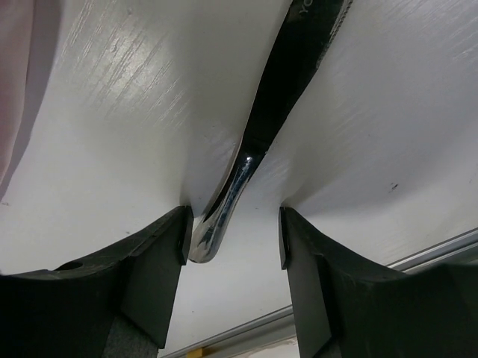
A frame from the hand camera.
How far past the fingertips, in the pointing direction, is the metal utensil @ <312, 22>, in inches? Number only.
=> 0.3
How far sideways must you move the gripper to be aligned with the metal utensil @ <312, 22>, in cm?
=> right: 2.5
